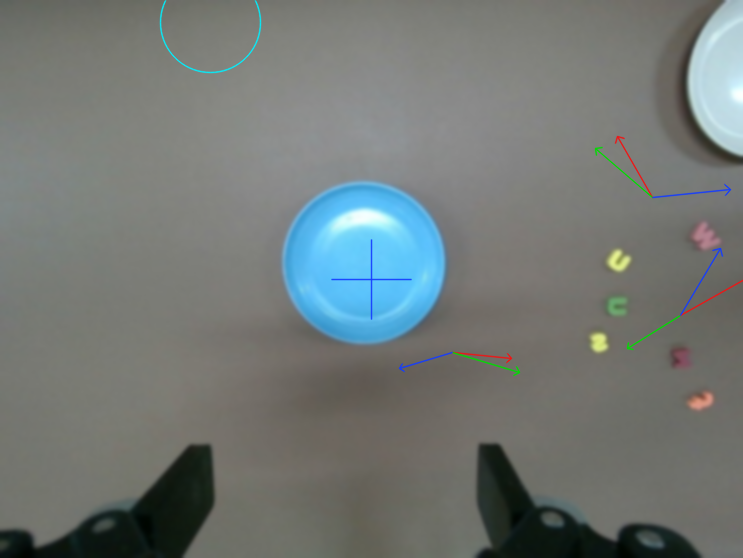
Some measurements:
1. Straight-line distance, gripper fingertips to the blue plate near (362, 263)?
41.4 centimetres
